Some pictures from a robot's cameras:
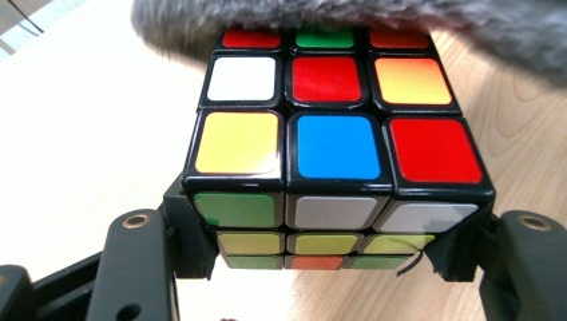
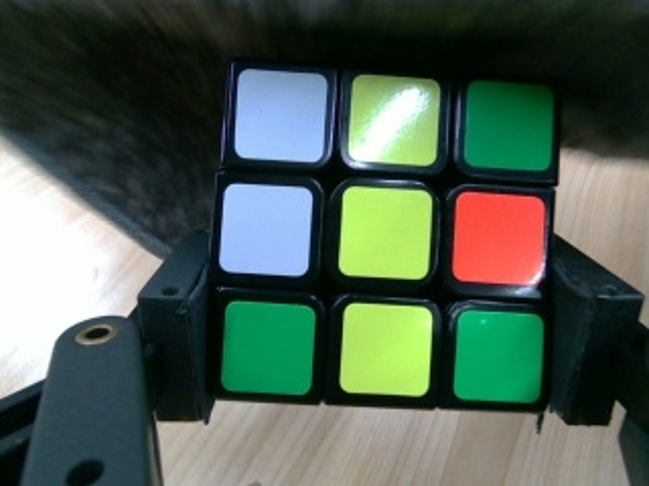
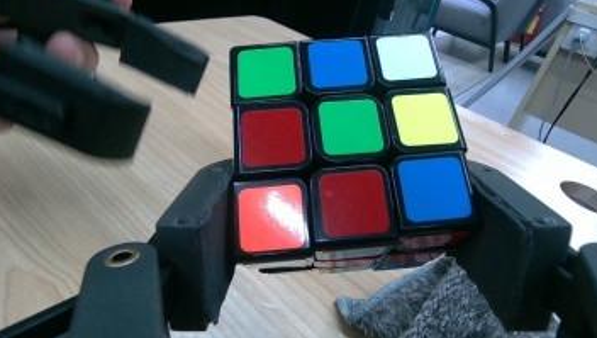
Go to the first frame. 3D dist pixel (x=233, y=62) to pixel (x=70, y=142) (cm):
23
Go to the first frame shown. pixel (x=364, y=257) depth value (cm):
9
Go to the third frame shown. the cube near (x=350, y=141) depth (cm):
8
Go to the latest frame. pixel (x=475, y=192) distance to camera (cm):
8
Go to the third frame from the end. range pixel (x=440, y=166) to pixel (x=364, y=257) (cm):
4
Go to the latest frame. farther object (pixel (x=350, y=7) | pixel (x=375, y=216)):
pixel (x=350, y=7)
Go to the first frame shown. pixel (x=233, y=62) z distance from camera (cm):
8
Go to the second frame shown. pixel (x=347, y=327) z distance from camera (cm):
8
